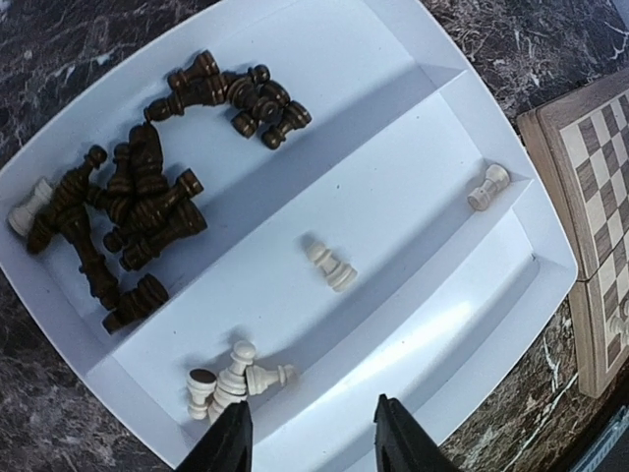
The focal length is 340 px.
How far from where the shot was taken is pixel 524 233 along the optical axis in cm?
21.4

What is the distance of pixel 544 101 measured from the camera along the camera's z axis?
22.8cm

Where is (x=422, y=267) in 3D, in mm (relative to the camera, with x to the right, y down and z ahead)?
(69, 18, 193)

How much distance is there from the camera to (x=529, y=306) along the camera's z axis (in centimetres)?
20.1

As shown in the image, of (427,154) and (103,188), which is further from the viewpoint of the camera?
(427,154)

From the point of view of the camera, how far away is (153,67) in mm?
147

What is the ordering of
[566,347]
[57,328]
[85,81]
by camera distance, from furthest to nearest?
[566,347], [85,81], [57,328]

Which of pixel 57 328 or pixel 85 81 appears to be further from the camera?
pixel 85 81

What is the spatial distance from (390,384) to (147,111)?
0.687 feet

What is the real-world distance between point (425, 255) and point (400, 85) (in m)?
0.11

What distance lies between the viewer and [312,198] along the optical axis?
0.18m

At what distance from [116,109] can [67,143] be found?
3.2cm

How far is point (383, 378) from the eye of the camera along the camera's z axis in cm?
19.1

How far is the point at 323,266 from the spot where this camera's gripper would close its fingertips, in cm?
9.1

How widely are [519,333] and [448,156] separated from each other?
0.417ft

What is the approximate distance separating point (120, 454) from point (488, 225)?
26.4cm

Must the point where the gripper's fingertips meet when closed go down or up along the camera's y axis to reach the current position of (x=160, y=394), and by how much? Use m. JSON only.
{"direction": "down", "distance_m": 0.034}

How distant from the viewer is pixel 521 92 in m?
0.22

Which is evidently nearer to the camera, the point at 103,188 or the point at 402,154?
the point at 103,188

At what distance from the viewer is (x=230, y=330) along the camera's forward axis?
0.17m

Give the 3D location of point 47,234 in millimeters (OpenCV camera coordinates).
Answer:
(-135, -1, 140)

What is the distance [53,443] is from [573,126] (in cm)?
44.8

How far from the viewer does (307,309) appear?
7.11 inches

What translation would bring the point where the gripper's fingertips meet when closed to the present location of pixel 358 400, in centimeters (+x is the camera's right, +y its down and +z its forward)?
(2.9, 4.5, 9.5)

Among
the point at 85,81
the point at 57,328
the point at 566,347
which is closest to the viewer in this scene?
the point at 57,328

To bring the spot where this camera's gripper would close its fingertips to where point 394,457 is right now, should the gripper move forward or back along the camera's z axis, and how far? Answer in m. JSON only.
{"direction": "back", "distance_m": 0.021}

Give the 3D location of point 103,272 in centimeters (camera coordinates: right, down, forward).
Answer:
(-10.1, 1.8, 14.8)
